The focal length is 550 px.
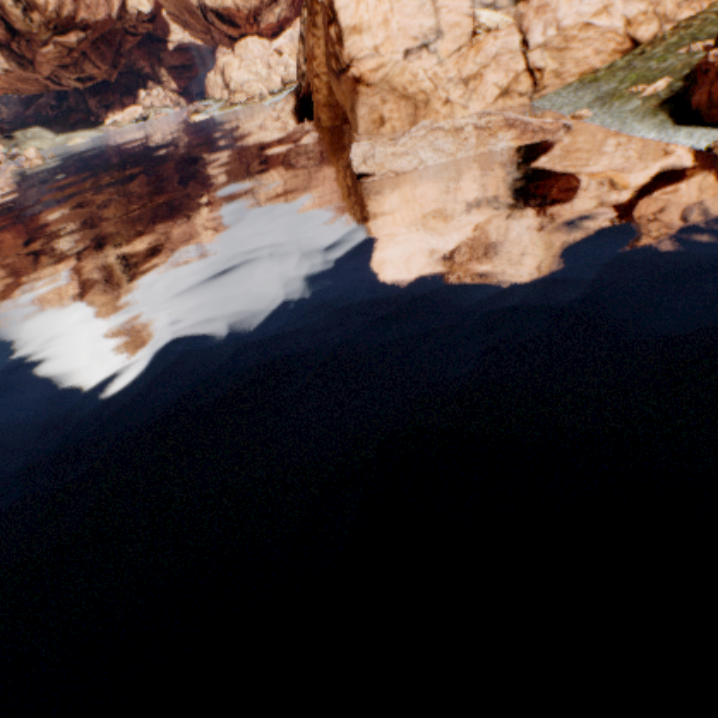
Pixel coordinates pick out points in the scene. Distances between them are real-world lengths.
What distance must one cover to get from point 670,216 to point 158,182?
41173mm

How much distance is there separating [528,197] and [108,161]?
62943mm

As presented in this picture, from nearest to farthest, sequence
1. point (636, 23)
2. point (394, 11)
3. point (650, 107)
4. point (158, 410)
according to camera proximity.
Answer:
1. point (158, 410)
2. point (650, 107)
3. point (636, 23)
4. point (394, 11)

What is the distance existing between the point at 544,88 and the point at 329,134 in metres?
18.5

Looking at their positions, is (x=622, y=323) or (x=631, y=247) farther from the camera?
(x=631, y=247)

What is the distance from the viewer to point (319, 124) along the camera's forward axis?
178 ft

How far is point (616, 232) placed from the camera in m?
19.7

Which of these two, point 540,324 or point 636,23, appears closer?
point 540,324

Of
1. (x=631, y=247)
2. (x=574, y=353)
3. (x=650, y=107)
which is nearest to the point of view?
(x=574, y=353)

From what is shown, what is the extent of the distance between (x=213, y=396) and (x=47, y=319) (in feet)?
42.3

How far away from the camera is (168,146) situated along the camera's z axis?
68466 mm

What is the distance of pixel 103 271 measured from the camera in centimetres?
2778

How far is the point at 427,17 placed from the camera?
46911 millimetres

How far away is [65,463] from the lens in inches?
558

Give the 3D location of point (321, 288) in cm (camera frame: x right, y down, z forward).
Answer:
(-146, -270, 2040)

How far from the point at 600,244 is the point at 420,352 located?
8268 millimetres

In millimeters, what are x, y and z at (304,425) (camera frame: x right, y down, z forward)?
(-1403, 1603, 13748)

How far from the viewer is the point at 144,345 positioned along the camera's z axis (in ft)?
63.0

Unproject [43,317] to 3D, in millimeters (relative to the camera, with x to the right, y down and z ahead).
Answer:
(-14385, -1889, 23656)

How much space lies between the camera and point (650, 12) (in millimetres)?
38769

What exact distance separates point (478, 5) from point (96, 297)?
145 ft

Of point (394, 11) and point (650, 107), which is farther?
point (394, 11)

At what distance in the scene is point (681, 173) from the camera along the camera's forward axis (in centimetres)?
2305
